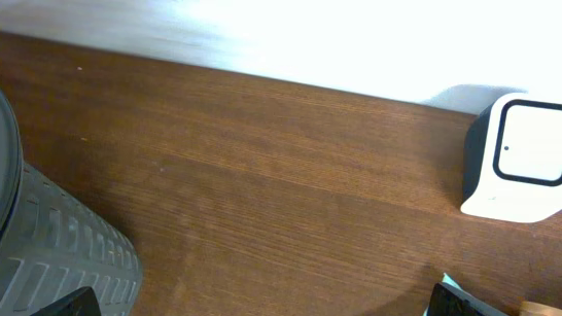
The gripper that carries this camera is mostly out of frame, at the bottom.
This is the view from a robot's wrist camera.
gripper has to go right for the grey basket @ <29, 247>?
no
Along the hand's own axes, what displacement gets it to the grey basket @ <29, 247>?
left 13.3 cm, then down 4.1 cm, then forward 8.1 cm
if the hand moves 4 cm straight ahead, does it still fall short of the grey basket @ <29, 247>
yes
